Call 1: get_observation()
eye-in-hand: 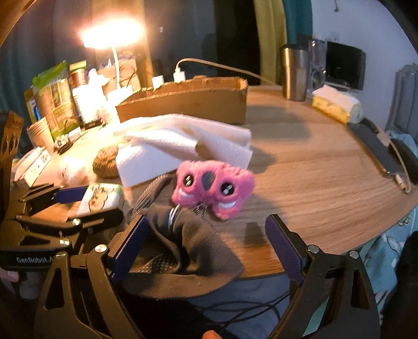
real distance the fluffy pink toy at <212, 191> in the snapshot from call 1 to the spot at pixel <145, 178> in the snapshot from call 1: 8.5 cm
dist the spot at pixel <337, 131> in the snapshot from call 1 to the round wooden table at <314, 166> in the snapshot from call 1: 15.3 cm
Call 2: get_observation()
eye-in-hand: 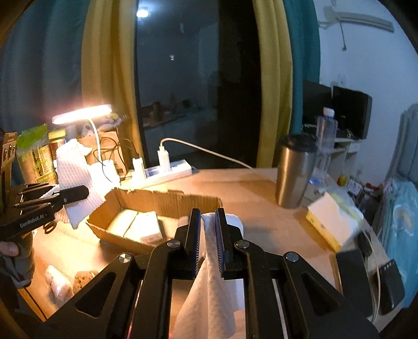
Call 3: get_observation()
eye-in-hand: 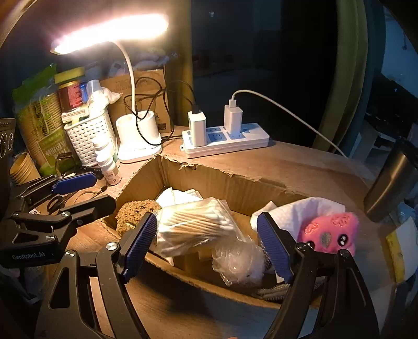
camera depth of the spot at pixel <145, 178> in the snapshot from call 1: 17.7 cm
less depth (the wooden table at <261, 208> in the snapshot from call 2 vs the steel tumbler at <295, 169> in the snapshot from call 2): the steel tumbler
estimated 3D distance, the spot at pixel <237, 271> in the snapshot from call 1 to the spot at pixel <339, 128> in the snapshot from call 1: 34.4 cm
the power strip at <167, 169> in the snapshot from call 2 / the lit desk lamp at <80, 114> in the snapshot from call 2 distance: 31.0 cm
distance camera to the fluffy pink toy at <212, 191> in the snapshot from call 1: 13.7 cm
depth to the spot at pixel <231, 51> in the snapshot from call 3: 51.3 cm
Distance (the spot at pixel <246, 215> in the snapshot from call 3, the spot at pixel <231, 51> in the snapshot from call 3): 62.2 cm
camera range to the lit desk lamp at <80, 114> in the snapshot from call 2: 26.3 cm
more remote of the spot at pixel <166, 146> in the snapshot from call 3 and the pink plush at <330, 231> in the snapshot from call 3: the spot at pixel <166, 146> in the snapshot from call 3
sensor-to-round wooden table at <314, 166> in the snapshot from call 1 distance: 17.5 cm
